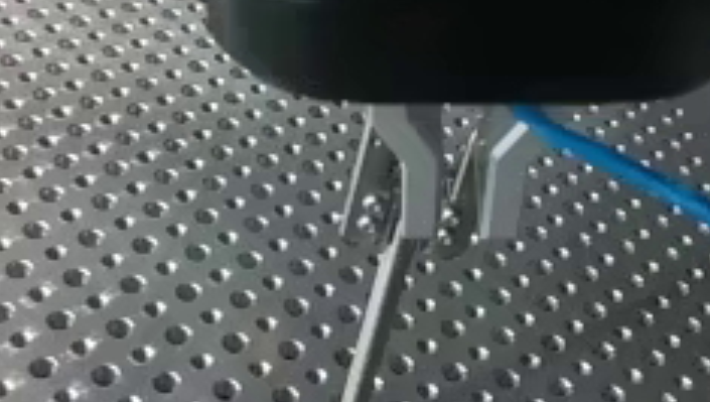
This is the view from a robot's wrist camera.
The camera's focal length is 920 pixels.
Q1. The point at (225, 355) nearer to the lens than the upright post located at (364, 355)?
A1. no

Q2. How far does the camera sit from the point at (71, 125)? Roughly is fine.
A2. I'd say 40 cm.

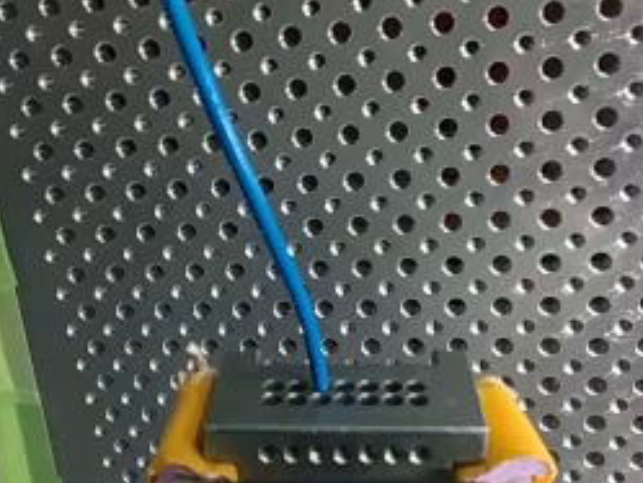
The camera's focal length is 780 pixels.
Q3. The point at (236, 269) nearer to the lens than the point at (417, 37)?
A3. no

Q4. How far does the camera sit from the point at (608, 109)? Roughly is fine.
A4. I'd say 30 cm.

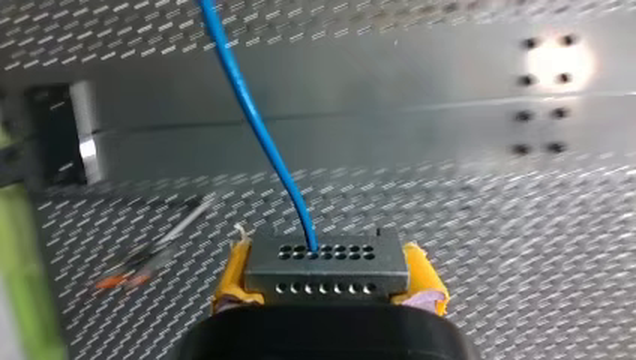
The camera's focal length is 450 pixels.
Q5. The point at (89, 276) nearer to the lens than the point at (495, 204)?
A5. no

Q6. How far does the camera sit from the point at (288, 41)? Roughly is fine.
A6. I'd say 41 cm.

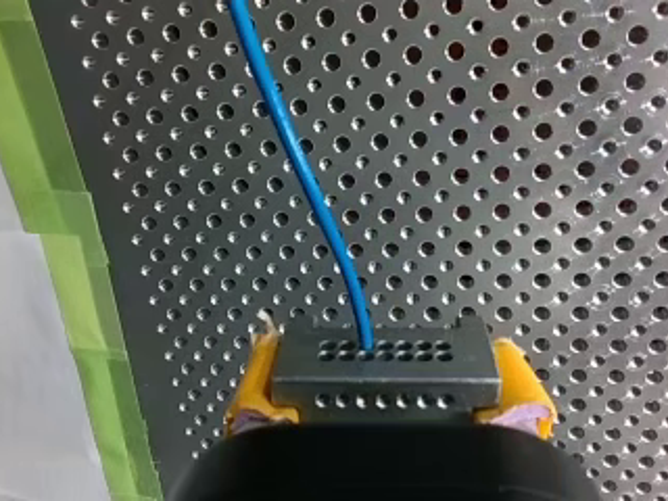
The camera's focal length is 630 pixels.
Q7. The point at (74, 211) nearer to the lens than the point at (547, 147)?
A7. no

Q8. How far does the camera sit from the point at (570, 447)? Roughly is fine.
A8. I'd say 37 cm.

